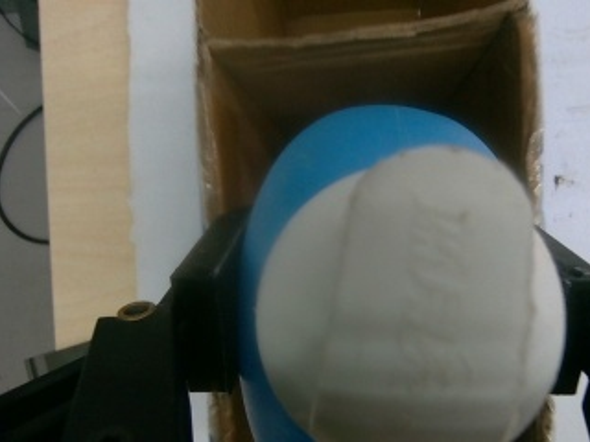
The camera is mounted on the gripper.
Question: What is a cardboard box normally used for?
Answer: It is normally used for storing or carrying things.

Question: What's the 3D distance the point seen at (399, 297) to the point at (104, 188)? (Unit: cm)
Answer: 32.5 cm

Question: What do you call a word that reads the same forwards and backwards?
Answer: A palindrome

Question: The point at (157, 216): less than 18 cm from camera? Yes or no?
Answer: no

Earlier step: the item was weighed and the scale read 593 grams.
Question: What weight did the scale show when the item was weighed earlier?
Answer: The scale showed 593 grams.

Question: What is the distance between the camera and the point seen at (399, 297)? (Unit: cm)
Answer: 5.9 cm

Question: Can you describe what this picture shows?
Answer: A black gripper holds a rounded blue and white object over an open cardboard box.

